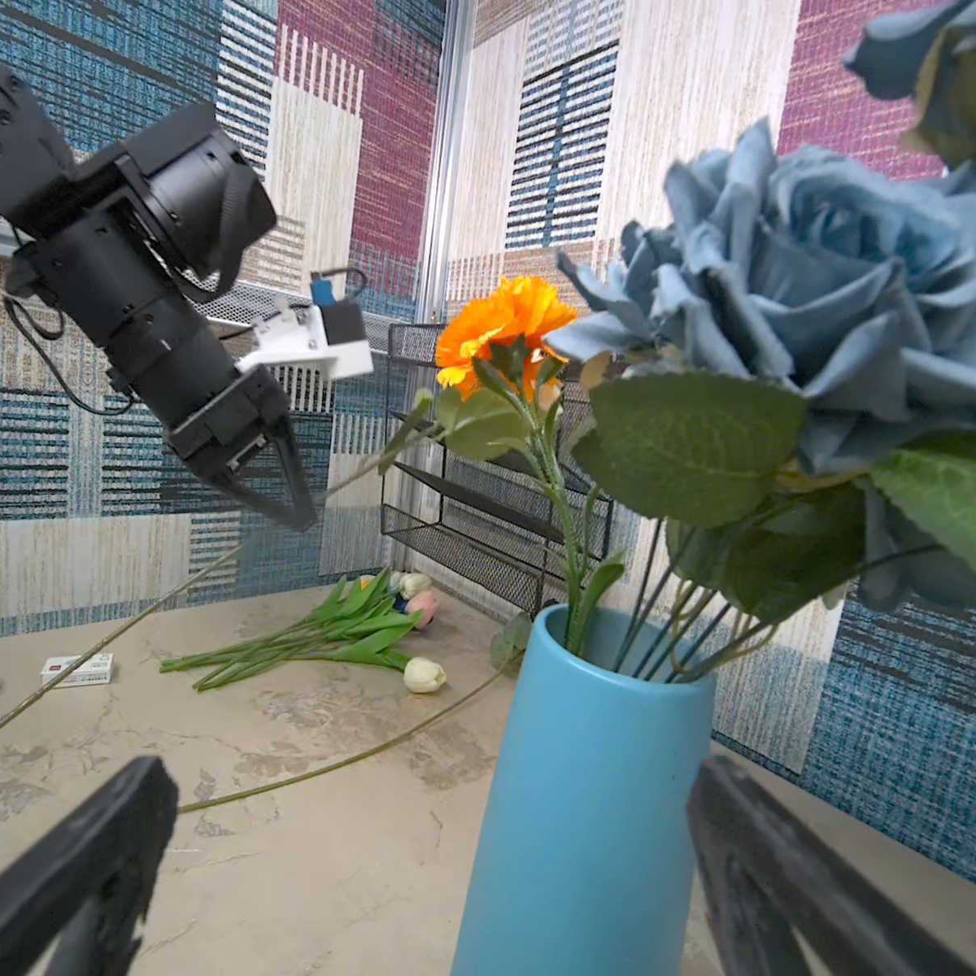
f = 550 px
If the vase at <583, 862> were moved farther out on its current side of the gripper, which way would it go in the image, right or left?

right

Suppose the image is rotated 180 degrees. Which of the orange marigold at <524, 310> or the vase at <583, 862> would end up nearer the top edge?

the vase

